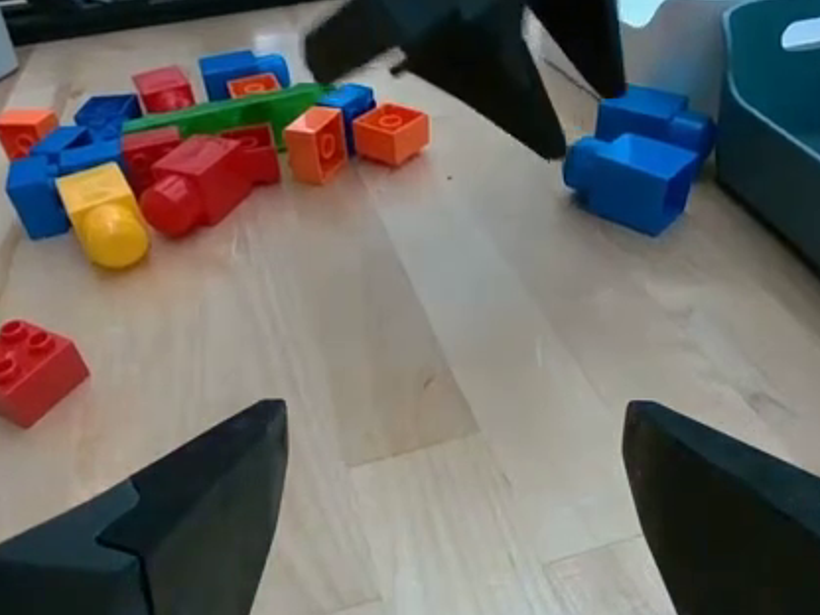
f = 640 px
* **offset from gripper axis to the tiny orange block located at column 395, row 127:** left by 12mm, up by 29mm
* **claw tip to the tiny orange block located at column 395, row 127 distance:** 287mm
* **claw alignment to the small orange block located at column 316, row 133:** left by 55mm, up by 28mm
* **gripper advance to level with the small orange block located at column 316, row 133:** 264mm
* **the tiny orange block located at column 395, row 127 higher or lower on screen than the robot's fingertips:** higher
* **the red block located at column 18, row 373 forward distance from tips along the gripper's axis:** 117mm
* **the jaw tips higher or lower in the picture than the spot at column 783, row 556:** higher
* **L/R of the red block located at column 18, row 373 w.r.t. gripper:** left
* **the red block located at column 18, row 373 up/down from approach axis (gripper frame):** down by 47mm
